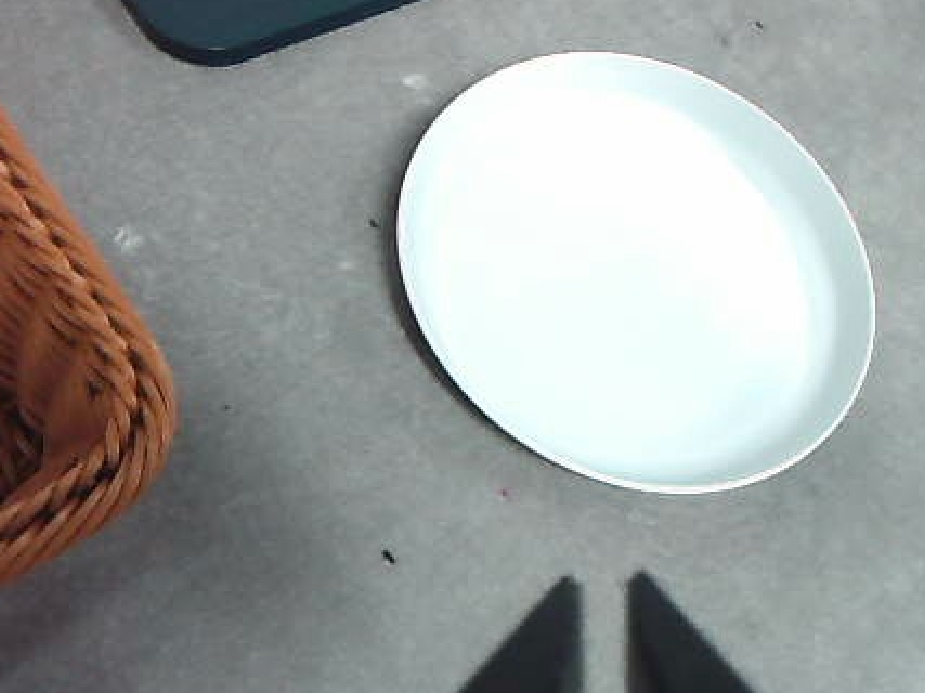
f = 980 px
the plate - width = 19 cm
